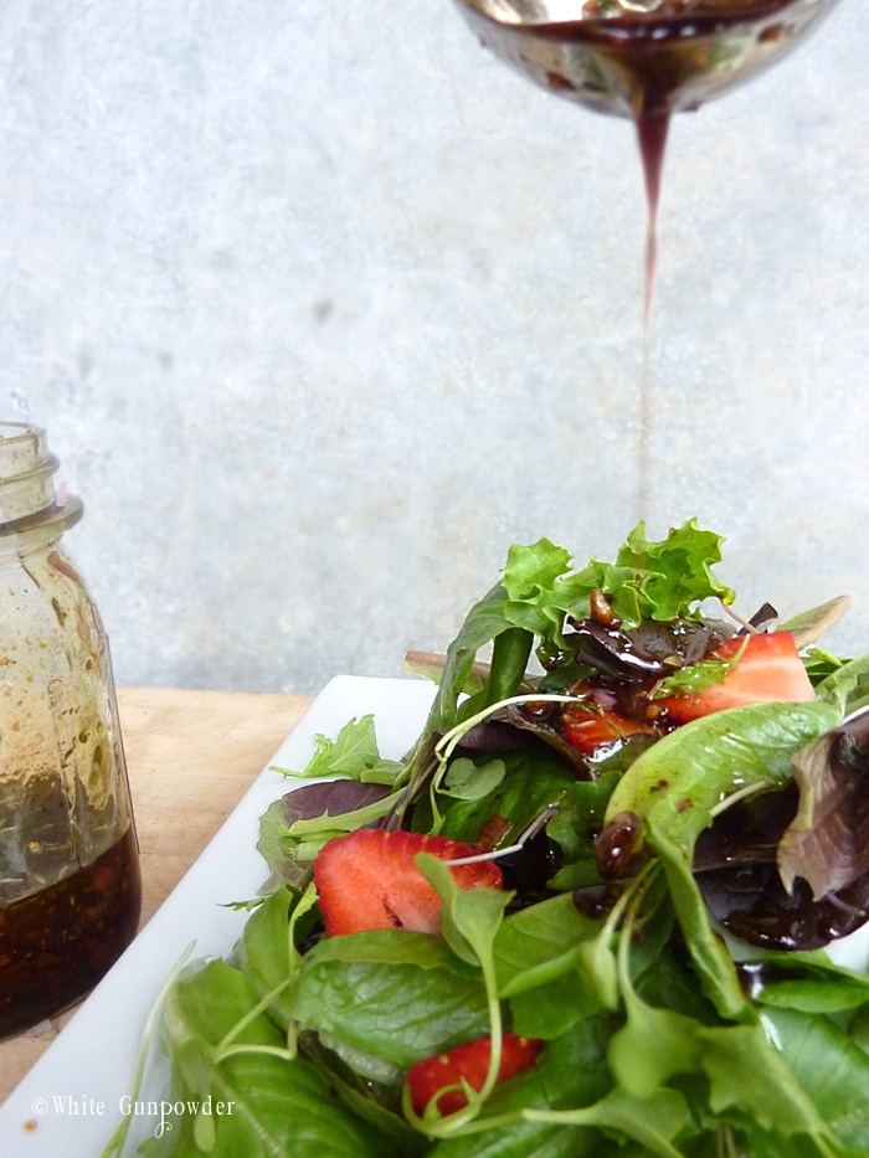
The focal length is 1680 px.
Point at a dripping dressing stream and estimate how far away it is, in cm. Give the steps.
Location: (651, 179)
Edges: (643, 518), (654, 108)
Apparent size = sqrt((654 - 643)^2 + (518 - 108)^2) = 410 px
Physical size ≈ 8.4 cm
Depth = focal length * physical size / apparent size = 1680 * 8.4 / 410 = 34.4 cm
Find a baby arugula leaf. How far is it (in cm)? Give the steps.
Location: (389, 994)
Edges: (297, 979), (486, 1012)
Apparent size = sqrt((486 - 297)^2 + (1012 - 979)^2) = 192 px
Physical size ≈ 3.5 cm
Depth = focal length * physical size / apparent size = 1680 * 3.5 / 192 = 30.6 cm
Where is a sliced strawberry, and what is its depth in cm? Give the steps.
Location: (389, 880)
Edges: (317, 888), (498, 868)
Apparent size = sqrt((498 - 317)^2 + (888 - 868)^2) = 182 px
Physical size ≈ 3.5 cm
Depth = focal length * physical size / apparent size = 1680 * 3.5 / 182 = 32.3 cm
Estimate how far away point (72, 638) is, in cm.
37.4
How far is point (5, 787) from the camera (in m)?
0.361
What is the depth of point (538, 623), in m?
0.375
